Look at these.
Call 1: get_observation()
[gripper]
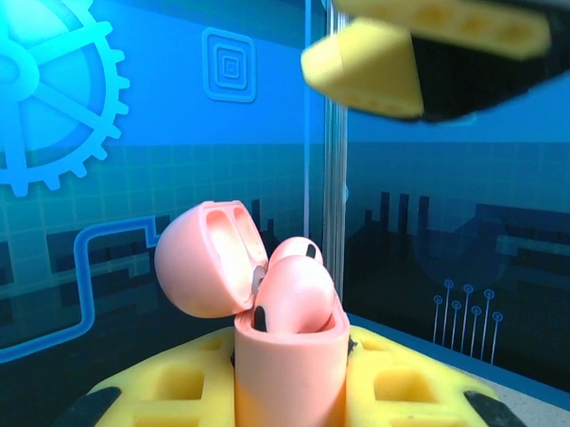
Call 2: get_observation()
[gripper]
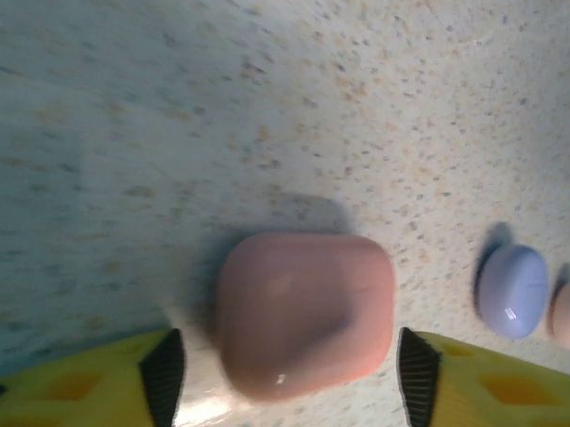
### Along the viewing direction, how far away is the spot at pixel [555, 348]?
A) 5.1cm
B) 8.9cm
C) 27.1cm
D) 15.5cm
C)

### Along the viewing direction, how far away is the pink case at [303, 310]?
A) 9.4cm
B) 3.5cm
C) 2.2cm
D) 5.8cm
A)

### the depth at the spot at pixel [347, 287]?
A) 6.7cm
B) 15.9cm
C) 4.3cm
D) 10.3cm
D)

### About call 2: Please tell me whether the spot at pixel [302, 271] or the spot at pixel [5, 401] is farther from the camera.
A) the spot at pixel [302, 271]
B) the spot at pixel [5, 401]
A)

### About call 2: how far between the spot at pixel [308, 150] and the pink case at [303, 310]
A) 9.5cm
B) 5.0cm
B)

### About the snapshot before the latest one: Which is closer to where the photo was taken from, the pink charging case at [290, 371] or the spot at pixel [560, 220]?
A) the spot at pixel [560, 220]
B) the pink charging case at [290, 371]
B)

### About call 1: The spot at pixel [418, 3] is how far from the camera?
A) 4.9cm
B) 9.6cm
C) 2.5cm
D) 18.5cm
B)

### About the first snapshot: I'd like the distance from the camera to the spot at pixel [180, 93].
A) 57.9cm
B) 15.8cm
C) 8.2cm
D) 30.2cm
A)

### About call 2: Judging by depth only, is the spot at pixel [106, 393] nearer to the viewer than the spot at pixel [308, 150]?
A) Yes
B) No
A)

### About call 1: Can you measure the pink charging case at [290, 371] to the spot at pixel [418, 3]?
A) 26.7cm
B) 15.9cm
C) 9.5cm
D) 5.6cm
C)

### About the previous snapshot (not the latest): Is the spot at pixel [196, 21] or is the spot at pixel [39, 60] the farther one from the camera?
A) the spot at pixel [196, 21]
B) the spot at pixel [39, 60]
A)

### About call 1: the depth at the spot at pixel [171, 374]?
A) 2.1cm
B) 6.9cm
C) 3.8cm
B)

